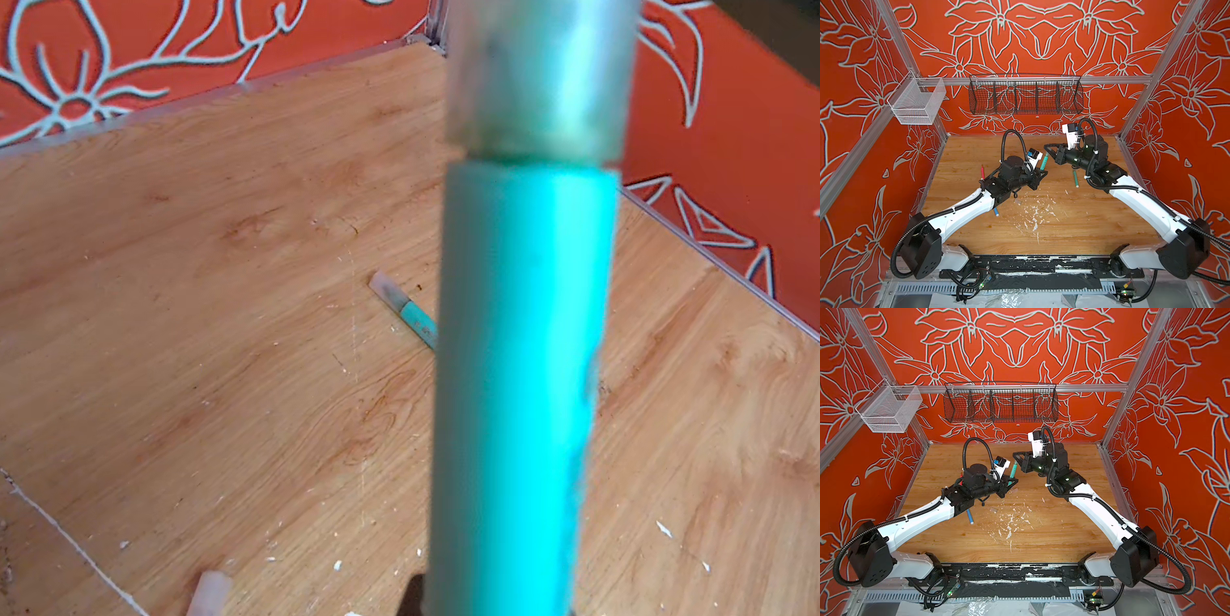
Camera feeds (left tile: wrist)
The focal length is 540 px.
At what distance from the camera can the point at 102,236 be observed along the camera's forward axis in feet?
1.403

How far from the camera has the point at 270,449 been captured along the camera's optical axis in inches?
13.93

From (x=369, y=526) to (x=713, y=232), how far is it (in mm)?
527

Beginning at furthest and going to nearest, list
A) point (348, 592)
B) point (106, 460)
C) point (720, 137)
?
point (720, 137) > point (106, 460) > point (348, 592)

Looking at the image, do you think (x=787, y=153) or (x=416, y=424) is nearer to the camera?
(x=416, y=424)

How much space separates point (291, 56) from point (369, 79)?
89 mm

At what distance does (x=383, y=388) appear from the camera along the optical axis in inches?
15.46

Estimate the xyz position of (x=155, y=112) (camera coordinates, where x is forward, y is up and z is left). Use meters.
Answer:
(0.527, 0.169, 0.230)

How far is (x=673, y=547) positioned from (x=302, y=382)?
27.3 cm

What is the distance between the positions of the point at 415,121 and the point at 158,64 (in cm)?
24.7

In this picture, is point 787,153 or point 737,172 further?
point 737,172

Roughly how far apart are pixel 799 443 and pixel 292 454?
405 millimetres

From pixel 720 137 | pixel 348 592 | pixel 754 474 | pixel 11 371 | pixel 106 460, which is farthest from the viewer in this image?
pixel 720 137

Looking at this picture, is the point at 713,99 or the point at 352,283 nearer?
the point at 352,283

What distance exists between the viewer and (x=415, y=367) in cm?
40.7

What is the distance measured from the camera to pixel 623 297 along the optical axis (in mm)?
492

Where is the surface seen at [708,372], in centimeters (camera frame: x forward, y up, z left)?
(45.6, -5.3, -26.5)

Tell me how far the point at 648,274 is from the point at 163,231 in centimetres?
43.1

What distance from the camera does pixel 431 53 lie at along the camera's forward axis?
0.690 meters

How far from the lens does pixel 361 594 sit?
12.36 inches

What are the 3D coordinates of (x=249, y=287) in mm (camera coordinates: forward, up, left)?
(423, 16, 116)

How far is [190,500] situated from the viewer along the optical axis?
0.329m

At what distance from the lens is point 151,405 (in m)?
0.358
